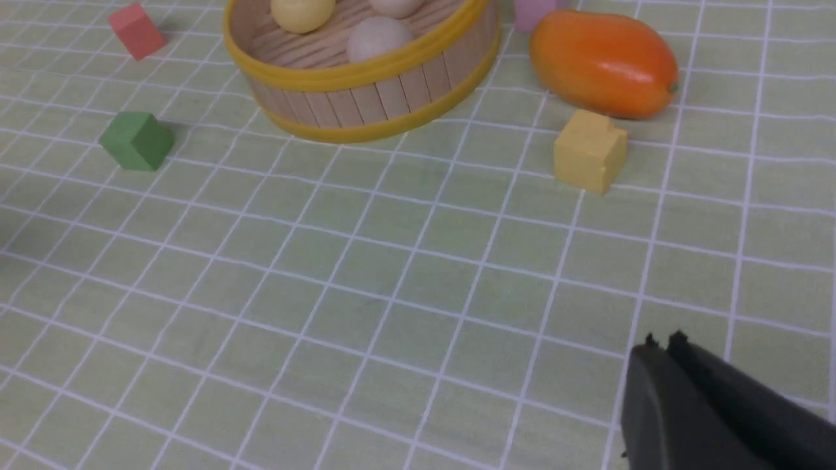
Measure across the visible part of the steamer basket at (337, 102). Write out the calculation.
Actual size ~ 19.2 cm
Endpoints: (242, 71), (487, 71)
Size in the image = 487 - 242 = 245 px
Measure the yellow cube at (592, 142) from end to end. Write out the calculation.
Actual size ~ 4.7 cm
Endpoints: (578, 186), (602, 115)
Size in the image = sqrt((602 - 578)**2 + (186 - 115)**2) = 75 px
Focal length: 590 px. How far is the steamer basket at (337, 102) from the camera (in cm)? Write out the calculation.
Distance from the camera = focal length * actual size / size in the image = 590 * 19.2 / 245 = 46.2 cm
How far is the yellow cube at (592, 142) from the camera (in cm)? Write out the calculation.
Distance from the camera = focal length * actual size / size in the image = 590 * 4.7 / 75 = 37.0 cm
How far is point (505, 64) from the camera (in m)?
0.487
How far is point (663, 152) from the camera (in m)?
0.402
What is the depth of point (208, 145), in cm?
51.3
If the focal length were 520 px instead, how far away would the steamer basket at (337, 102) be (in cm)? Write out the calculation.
Distance from the camera = focal length * actual size / size in the image = 520 * 19.2 / 245 = 40.8 cm
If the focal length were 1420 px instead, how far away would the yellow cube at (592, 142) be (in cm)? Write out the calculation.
Distance from the camera = focal length * actual size / size in the image = 1420 * 4.7 / 75 = 89.0 cm
